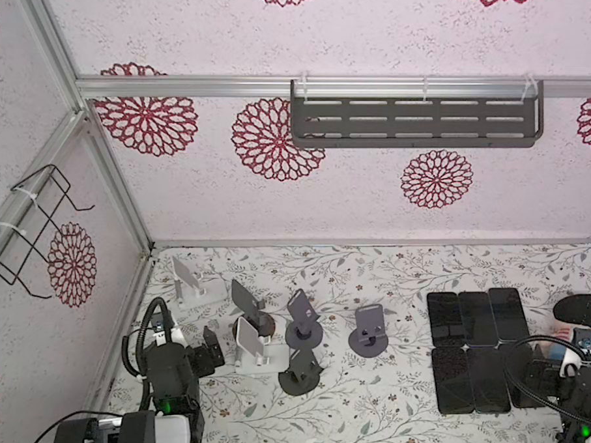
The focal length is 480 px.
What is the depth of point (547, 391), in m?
0.874
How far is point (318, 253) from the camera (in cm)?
122.0
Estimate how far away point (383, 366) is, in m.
1.015
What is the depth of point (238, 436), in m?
0.919
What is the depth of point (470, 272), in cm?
118.4
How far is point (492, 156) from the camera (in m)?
1.103
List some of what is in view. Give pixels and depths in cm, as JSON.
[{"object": "white front middle stand", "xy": [248, 339], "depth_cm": 98.2}, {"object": "front middle blue phone", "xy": [477, 309], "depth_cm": 109.7}, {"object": "black front left stand", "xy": [303, 374], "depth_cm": 95.2}, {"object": "purple back middle stand", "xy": [369, 339], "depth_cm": 100.4}]
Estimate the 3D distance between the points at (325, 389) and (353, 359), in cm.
8.9
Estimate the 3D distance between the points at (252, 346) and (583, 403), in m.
0.616
